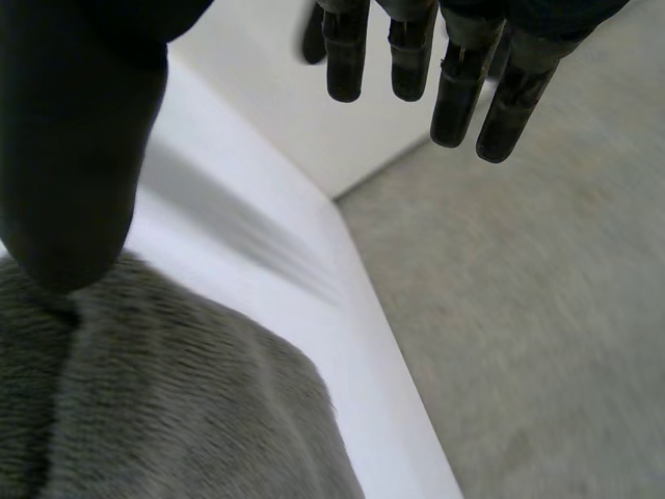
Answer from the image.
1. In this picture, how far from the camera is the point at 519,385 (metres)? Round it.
0.61
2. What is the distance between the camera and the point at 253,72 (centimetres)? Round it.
66
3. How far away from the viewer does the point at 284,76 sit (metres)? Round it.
0.68
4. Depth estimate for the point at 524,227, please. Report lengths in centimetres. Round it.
71
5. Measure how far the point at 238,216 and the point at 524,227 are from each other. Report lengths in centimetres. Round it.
51
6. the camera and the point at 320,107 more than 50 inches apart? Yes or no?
No.
